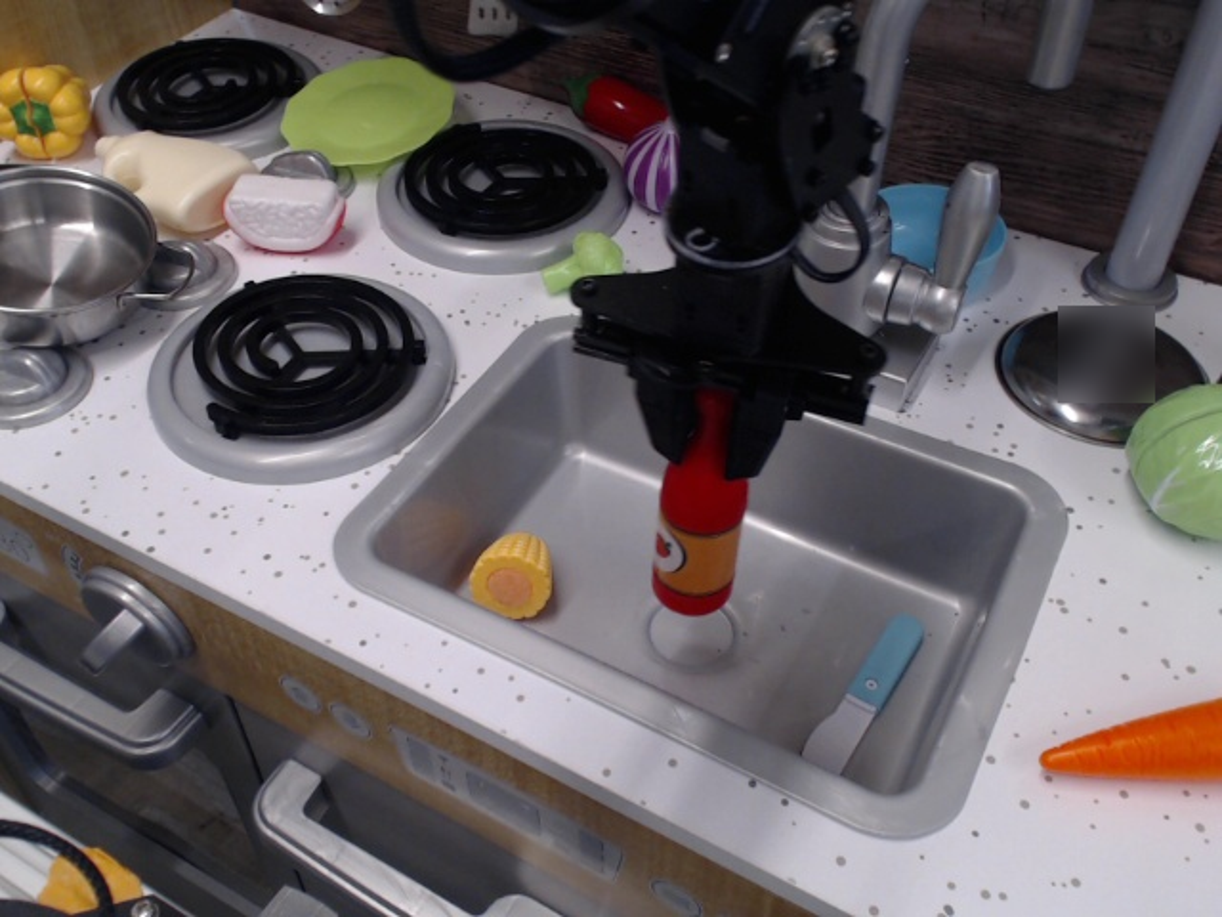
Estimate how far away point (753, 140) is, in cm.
29.7
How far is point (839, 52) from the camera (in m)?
0.273
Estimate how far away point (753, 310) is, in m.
0.342
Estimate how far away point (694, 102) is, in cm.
30.6
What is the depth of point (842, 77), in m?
0.282
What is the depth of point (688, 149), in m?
0.310
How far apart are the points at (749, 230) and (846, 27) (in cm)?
6.0
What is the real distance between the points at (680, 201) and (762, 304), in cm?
3.9
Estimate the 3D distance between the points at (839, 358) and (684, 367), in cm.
5.3
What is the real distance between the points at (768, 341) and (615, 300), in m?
0.051
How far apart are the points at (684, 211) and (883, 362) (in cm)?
8.0
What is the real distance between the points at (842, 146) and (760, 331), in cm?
6.6
